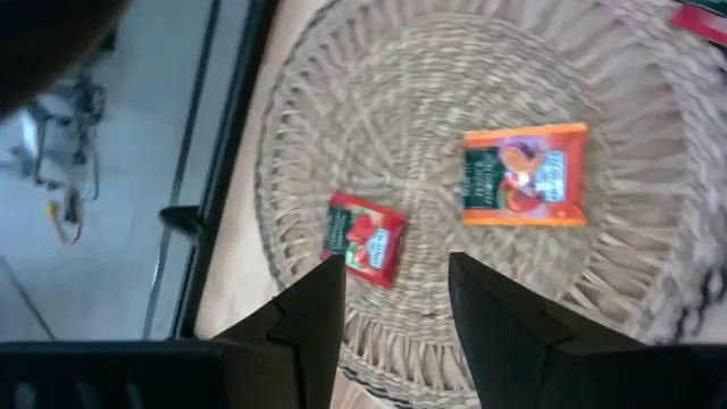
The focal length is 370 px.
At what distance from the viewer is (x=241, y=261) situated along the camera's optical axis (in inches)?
15.99

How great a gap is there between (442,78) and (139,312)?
2.62 meters

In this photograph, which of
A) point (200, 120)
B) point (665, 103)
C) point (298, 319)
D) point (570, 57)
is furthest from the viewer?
point (200, 120)

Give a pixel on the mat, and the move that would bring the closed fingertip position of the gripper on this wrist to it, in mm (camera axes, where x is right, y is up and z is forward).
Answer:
(636, 102), offset (148, 80, 102)

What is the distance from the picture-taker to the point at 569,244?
232 millimetres

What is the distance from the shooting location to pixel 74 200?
2.72 m

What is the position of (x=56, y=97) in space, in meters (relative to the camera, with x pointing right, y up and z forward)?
(-2.254, 0.804, 2.644)

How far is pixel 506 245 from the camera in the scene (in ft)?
0.83

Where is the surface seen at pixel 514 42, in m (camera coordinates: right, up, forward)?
(0.099, 0.111, 0.245)

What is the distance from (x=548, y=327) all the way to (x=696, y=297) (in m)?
0.21

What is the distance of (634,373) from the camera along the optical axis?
4.2cm

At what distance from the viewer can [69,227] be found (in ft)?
9.11

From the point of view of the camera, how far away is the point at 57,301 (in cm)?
294.6

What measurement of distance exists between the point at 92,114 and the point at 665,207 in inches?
123.67

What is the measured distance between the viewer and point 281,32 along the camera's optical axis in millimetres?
362

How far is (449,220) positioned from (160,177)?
2226 millimetres

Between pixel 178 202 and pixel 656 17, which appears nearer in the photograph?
pixel 656 17

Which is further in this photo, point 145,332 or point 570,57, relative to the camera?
point 145,332
